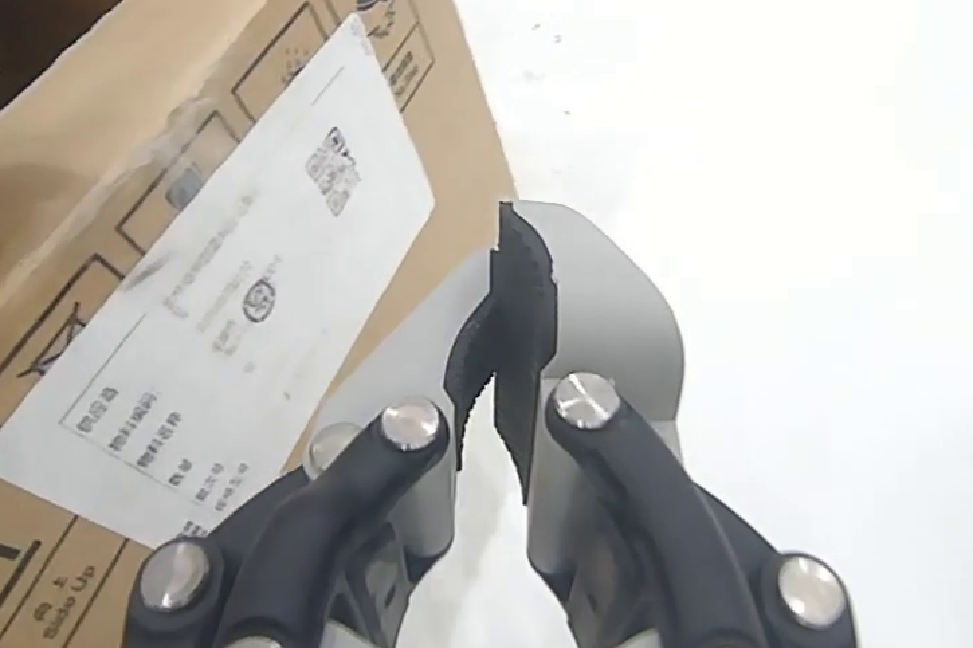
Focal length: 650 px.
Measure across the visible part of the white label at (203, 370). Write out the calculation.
Actual size ≈ 12.7 cm
Endpoints: (80, 515), (406, 133)
Apparent size = √((406 - 80)² + (515 - 133)²) = 502 px
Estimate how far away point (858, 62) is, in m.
0.307
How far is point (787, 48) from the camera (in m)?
0.325
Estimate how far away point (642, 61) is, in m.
0.347
